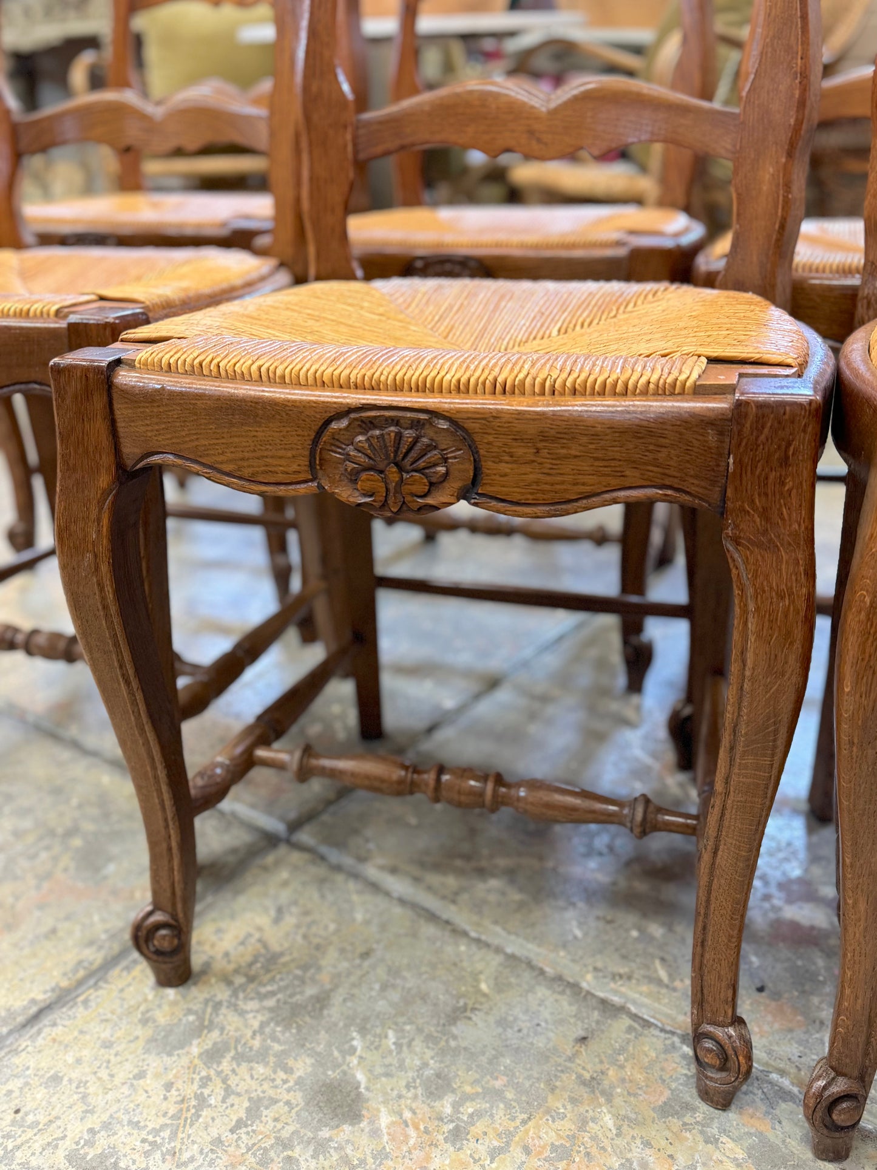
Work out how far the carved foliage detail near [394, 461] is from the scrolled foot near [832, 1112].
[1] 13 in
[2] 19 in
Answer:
2
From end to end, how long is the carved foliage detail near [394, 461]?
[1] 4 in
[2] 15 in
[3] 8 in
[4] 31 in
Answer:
1
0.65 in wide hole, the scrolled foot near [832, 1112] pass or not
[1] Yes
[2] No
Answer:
2
